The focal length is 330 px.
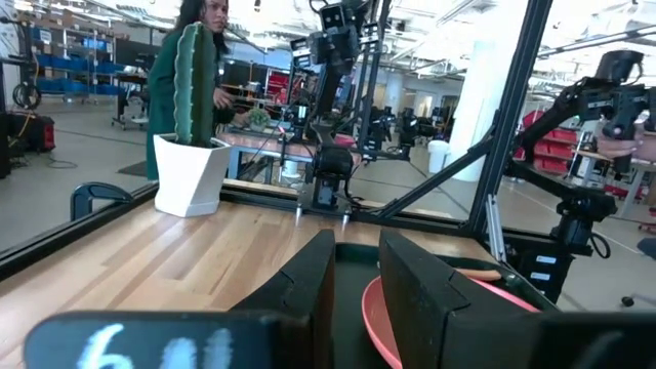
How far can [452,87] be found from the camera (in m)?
4.599

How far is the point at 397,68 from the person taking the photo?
15.159ft

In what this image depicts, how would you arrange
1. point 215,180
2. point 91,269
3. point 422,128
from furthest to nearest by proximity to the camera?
point 422,128, point 215,180, point 91,269

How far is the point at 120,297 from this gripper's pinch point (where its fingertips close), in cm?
39.8

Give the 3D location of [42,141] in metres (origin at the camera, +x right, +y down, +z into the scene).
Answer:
(-3.009, -0.477, 3.429)

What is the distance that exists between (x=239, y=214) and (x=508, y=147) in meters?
0.612

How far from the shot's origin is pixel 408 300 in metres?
0.078

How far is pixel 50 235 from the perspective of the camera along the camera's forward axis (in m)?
0.464

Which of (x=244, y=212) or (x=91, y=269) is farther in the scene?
(x=244, y=212)

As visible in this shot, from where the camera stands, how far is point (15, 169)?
9.761ft

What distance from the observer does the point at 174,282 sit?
43.6cm

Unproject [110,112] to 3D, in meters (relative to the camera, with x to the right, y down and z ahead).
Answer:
(-3.558, -1.218, 5.311)

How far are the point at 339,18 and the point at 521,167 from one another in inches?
21.81

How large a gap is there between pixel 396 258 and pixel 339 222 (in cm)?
66.5

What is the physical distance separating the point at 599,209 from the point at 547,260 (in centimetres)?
17.0

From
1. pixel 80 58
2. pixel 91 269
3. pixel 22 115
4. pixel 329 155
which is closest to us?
pixel 91 269

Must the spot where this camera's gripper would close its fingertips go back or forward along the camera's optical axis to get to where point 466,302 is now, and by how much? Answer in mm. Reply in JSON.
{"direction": "back", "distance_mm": 48}

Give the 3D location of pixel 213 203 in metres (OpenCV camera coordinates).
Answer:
(-0.239, 0.032, 0.678)

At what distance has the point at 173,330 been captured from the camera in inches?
1.40

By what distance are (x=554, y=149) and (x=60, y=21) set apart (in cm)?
644.5

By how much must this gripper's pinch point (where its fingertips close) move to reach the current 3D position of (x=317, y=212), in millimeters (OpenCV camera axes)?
(-40, 38, 649)

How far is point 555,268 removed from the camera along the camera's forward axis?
81.5 centimetres

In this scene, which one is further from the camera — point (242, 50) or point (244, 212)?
point (242, 50)

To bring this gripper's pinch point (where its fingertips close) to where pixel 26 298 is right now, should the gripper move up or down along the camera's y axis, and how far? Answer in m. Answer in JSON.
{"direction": "down", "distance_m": 0.104}

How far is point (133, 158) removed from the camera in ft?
12.723

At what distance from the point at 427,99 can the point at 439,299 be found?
193.65 inches

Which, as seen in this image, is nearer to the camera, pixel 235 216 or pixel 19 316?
pixel 19 316
